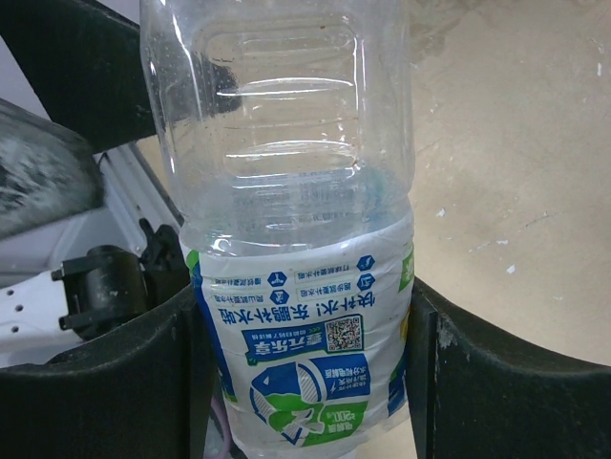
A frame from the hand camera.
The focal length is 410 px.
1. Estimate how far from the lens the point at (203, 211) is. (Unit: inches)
4.2 in
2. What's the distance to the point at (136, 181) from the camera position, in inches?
23.3 in
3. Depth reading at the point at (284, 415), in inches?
4.3 in
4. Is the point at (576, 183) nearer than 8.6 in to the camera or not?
No
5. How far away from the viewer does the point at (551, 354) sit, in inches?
2.9 in
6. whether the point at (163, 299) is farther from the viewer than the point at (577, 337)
Yes
